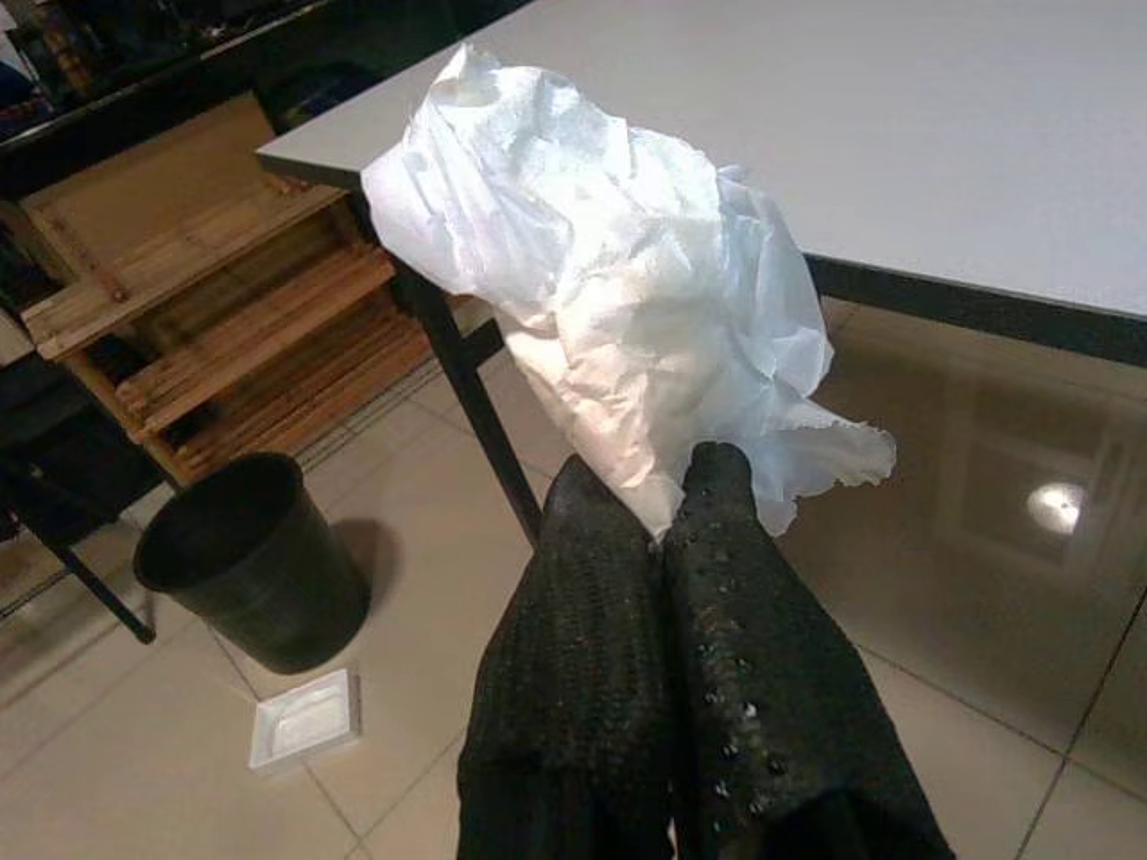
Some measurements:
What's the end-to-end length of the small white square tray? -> It comes to about 15.4 cm.
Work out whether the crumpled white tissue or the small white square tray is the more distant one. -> It's the small white square tray.
